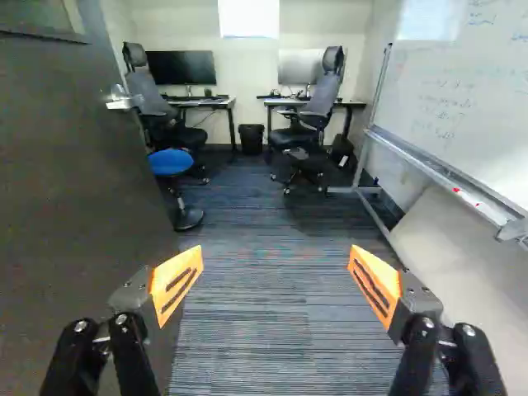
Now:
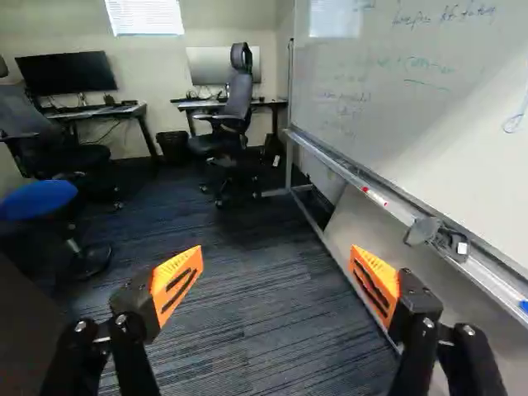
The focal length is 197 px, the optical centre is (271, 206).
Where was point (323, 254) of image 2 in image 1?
[388, 253]
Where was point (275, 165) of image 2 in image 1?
[341, 165]
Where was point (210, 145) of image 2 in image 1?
[288, 138]
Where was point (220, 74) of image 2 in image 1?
[303, 75]
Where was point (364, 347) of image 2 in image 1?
hidden
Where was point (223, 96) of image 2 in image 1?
[303, 95]
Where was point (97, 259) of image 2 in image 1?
[194, 218]
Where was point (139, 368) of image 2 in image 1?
on the gripper
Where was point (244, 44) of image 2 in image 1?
[339, 47]
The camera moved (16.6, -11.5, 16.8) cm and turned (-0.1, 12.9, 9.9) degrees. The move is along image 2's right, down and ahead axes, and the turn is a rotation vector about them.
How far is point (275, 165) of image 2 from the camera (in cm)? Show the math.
Same point in image 1: (341, 165)
Lens distortion: small
Corrected for the turn = (341, 165) rotated by (0.1, -12.9, -9.9) degrees = (287, 159)
Shift in x = 287 - 275 = 12 px
Pixels from centre = 287 - 271 = 16 px
Depth = (focal length * move right - pixels from centre * move ahead) / shift = (197 * 16.6 - 16 * 16.8) / 12 = (3270.2 - 268.8) / 12 = 3001.4 / 12 = 250.1 cm
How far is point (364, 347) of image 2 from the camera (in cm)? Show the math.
Same point in image 1: hidden, so can't triangulate
Estimated depth ≈ 91.2 cm
